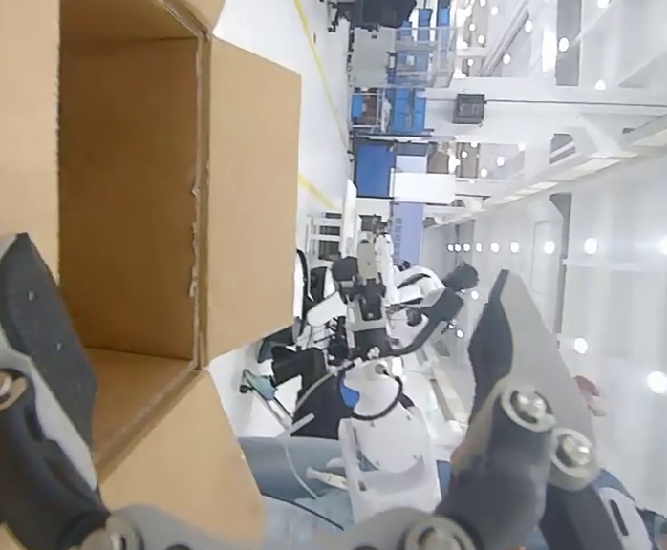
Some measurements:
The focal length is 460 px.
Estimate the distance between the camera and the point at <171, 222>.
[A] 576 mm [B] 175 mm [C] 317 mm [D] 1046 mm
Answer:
C
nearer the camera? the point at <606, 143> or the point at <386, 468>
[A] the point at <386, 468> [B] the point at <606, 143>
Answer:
A
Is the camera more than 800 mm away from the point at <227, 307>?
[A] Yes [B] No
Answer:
B
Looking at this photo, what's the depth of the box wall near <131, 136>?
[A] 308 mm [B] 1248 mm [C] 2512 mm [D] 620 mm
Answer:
A
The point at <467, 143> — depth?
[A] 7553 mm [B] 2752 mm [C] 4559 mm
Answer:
A
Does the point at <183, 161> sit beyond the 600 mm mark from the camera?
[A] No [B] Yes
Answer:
A
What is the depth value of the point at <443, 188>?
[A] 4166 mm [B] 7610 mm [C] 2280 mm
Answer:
B
